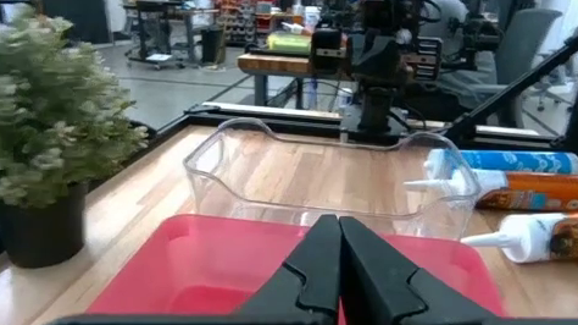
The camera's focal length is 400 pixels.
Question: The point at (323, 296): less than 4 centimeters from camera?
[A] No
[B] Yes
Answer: A

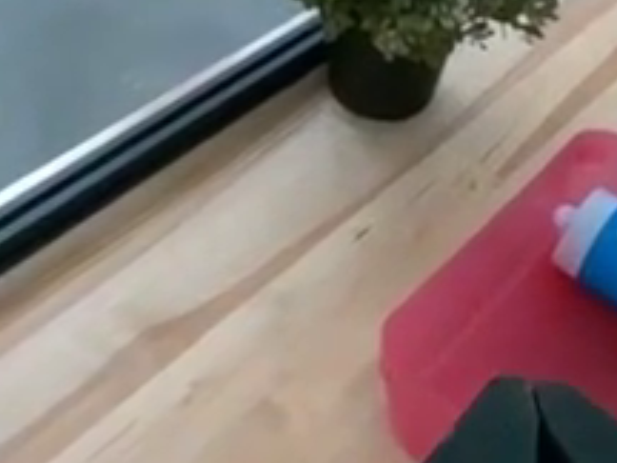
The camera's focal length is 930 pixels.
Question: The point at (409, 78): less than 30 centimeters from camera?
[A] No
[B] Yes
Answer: A

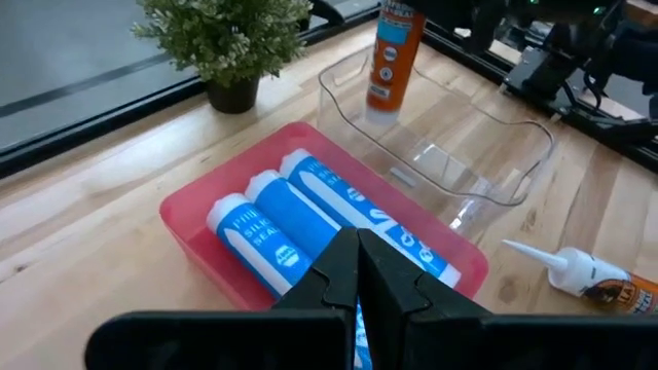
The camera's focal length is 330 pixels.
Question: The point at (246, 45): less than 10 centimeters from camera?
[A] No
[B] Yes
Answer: A

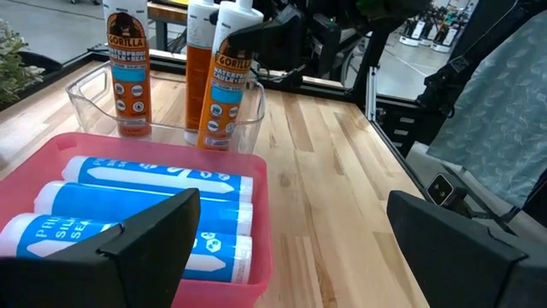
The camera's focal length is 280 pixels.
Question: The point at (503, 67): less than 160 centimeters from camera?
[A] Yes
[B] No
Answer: B

